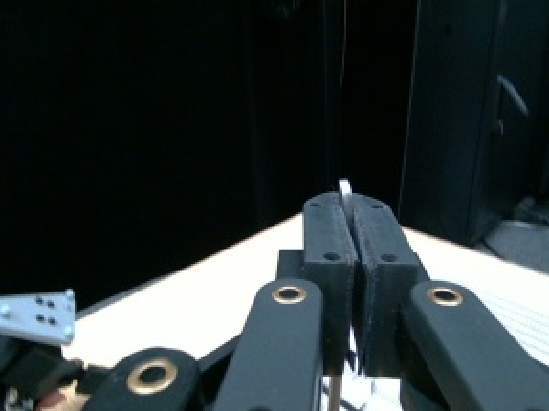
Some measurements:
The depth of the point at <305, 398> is 5cm.
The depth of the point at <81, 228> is 119cm.
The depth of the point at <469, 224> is 154cm.
